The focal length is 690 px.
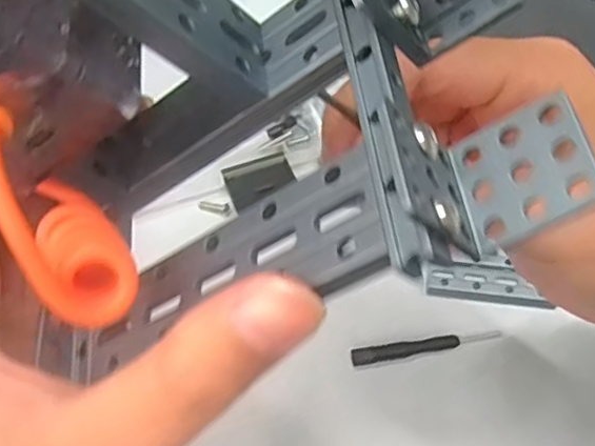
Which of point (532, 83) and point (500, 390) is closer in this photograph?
point (532, 83)

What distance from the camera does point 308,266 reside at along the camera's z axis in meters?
0.13

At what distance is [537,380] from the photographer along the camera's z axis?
316 mm

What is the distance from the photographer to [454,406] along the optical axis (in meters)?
0.31

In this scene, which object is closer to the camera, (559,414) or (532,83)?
(532,83)

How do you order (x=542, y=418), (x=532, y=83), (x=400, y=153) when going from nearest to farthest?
1. (x=400, y=153)
2. (x=532, y=83)
3. (x=542, y=418)

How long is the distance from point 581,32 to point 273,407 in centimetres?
30.4

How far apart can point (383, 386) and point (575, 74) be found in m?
0.18

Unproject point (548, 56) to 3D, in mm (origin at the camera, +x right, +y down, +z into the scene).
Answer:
(70, -47, 190)

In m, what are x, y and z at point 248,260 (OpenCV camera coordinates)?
(-0.010, 0.007, 0.137)

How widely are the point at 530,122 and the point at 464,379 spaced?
0.21m

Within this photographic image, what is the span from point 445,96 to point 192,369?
0.365 ft

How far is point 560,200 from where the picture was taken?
11.6 cm

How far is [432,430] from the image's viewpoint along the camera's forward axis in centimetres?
30.7

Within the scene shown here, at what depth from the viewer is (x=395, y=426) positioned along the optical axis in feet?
1.02

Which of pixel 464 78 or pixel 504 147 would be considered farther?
pixel 464 78

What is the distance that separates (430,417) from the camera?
1.016 feet

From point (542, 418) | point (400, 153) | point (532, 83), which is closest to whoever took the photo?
point (400, 153)

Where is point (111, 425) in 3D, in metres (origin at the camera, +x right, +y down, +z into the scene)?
(-0.035, 0.038, 0.131)

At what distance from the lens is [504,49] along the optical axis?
190mm

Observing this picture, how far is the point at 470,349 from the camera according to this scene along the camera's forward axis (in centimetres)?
32.3

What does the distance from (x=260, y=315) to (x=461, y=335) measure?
227 mm

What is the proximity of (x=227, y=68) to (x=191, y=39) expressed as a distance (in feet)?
0.03
